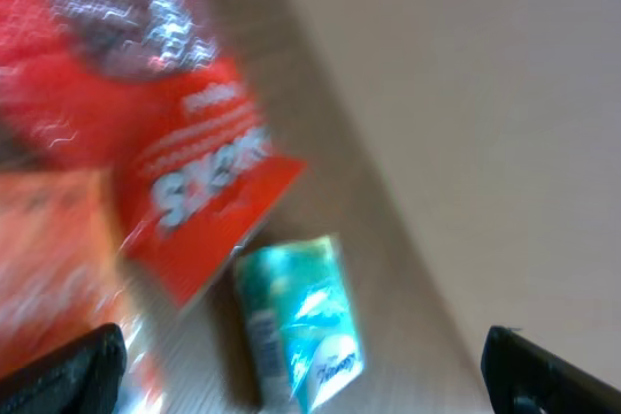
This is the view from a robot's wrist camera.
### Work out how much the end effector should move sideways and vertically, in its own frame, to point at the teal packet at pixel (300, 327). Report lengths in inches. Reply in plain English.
Aligning the claw with the teal packet at pixel (300, 327) in the tool frame takes 0.1 inches left and 1.9 inches down.

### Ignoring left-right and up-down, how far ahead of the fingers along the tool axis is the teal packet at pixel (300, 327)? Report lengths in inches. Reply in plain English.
The approach depth from the fingertips to the teal packet at pixel (300, 327) is about 2.3 inches.

